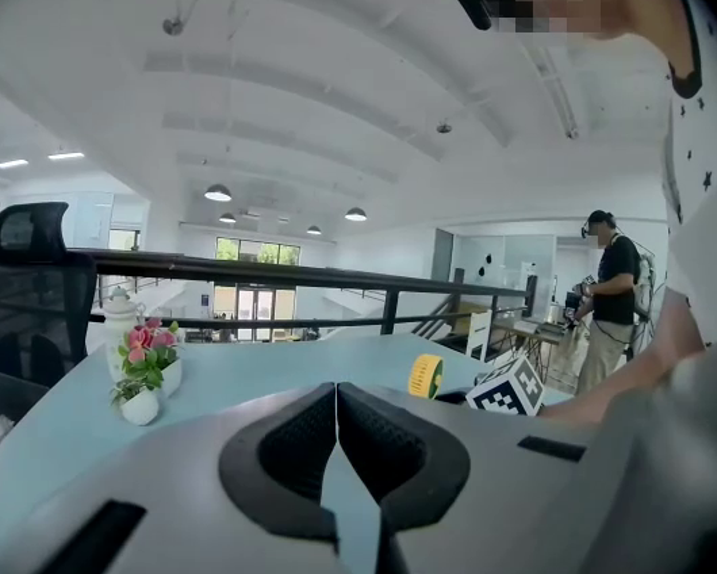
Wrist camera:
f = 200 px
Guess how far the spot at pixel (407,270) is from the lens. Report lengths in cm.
524.1 cm
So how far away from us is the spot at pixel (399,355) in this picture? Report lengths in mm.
709 mm
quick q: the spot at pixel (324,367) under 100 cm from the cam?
yes
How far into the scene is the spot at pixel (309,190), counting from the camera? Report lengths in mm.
5498 mm
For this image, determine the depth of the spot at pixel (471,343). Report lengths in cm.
123.6 cm
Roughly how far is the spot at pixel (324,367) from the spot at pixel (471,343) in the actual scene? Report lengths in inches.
42.8 in
